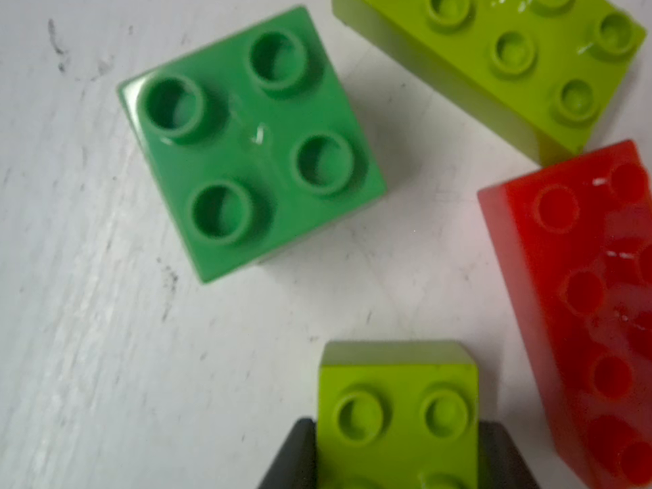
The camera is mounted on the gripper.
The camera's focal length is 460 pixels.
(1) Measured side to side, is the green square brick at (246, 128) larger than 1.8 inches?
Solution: No
